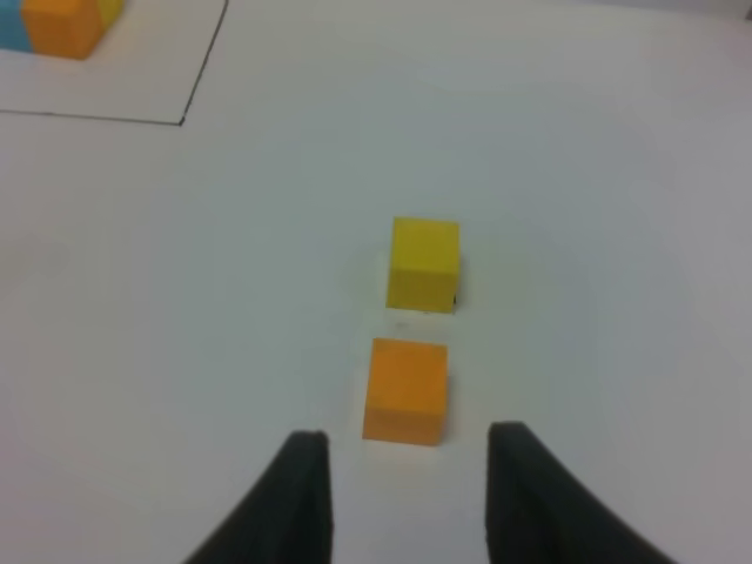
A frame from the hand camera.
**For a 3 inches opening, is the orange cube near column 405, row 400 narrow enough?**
yes

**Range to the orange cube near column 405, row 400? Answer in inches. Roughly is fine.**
14 inches

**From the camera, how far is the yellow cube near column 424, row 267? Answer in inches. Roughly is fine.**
16 inches

